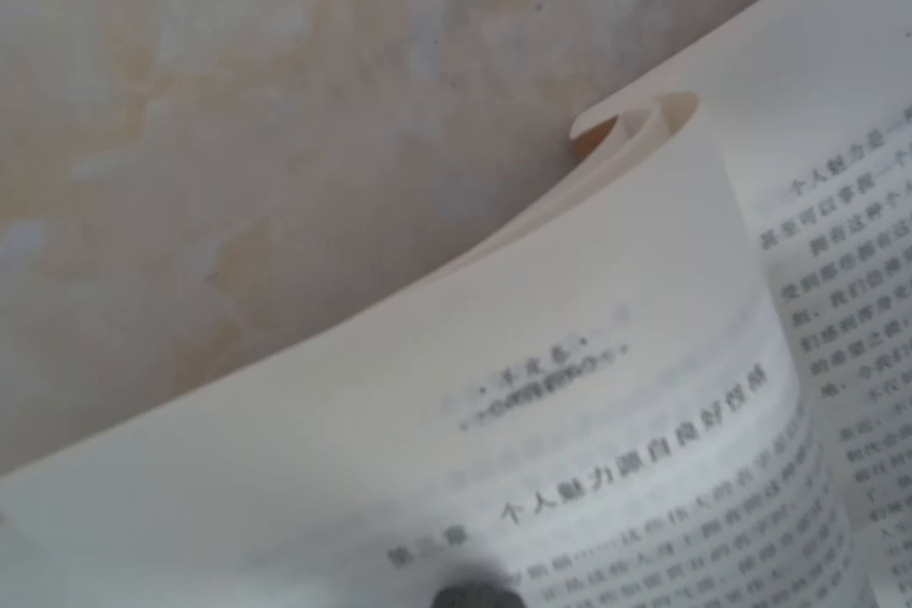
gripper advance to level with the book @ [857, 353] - 3.3 centimeters
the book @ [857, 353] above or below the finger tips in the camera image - above
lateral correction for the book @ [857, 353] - right
